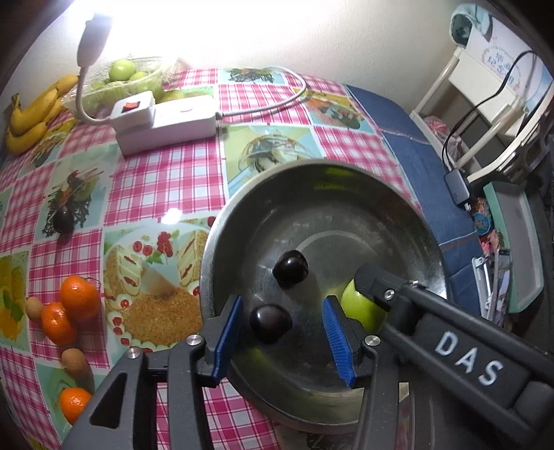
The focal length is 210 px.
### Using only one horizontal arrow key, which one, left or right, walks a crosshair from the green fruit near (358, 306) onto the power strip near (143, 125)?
left

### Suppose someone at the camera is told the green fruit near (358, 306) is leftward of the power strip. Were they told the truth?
no

